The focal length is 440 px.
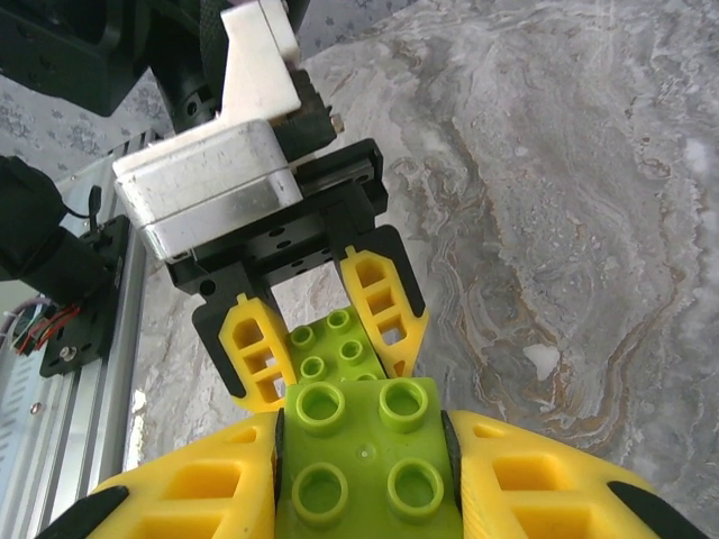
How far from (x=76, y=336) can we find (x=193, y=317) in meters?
0.321

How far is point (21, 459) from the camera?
35.3cm

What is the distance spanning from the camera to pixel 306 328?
182 millimetres

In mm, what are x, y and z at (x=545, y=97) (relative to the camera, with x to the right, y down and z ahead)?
(160, -150, 379)

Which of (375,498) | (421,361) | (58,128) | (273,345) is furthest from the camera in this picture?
(58,128)

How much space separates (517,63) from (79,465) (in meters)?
0.514

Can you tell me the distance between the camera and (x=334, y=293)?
33.5 centimetres

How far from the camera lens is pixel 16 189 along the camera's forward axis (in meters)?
0.361

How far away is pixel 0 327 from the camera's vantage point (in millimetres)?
474

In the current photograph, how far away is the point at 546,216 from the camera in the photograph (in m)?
0.305

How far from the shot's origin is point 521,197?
0.324 meters

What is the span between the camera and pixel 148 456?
31.0cm

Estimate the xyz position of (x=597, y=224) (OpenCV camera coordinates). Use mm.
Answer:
(155, -30, 287)

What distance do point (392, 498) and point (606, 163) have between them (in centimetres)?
31.8

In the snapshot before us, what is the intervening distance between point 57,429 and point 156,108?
47.6 cm

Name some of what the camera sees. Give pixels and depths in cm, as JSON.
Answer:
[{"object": "square lime brick", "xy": [365, 449], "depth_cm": 8.1}]

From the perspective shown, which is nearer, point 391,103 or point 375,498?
point 375,498

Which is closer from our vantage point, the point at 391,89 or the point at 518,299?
the point at 518,299
